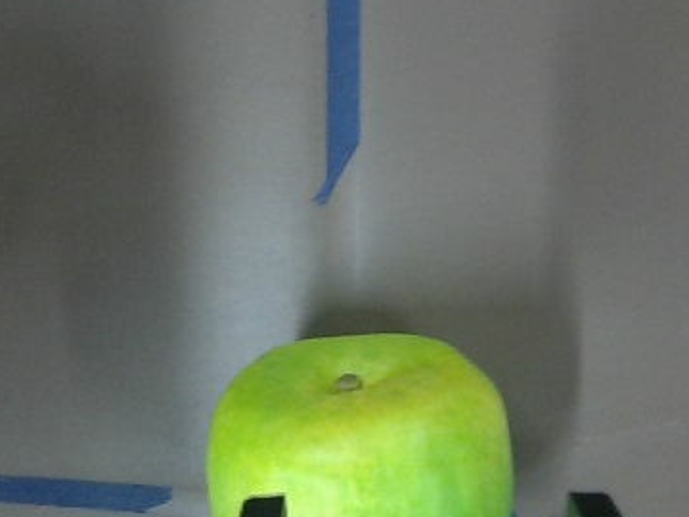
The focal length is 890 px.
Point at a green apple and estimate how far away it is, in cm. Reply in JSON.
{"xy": [379, 433], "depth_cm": 21.3}
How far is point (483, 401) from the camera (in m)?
0.229
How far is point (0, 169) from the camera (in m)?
0.280
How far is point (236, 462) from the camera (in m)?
0.222
